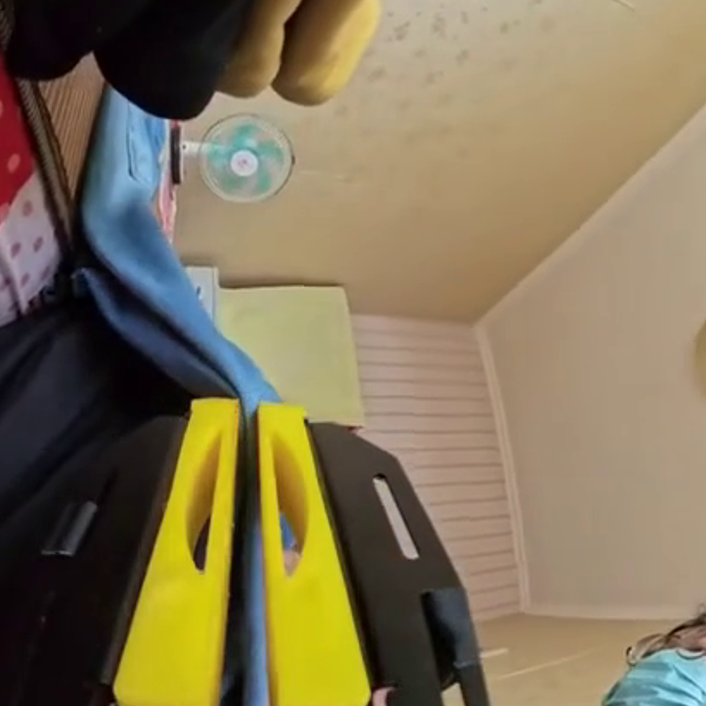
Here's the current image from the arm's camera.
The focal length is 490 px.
Guess how far the point at (629, 510) is from the lens.

3.17 meters

Of the two, the point at (620, 126) and the point at (256, 335), which one is farther back?

the point at (256, 335)

For my depth test, please say which of the point at (25, 458) and the point at (473, 223) is the farther object.

the point at (473, 223)

What's the distance between the point at (25, 458) and the point at (629, 510)?

3.81 meters

camera to the point at (484, 375) distance pls

4.75 meters

distance from camera to the point at (56, 425)?

0.26 meters

